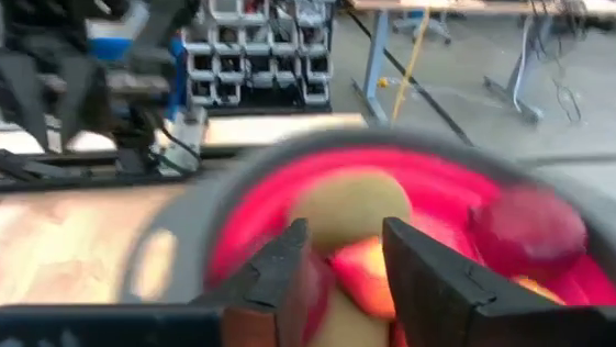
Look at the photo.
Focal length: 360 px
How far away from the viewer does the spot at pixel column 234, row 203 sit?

17.7 cm

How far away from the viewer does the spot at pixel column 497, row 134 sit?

242.6 cm

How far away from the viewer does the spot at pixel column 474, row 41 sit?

410.4 cm

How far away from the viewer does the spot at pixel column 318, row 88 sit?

233.6 cm

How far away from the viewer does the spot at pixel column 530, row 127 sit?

252.8 cm

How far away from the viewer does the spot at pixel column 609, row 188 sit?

199.9 cm

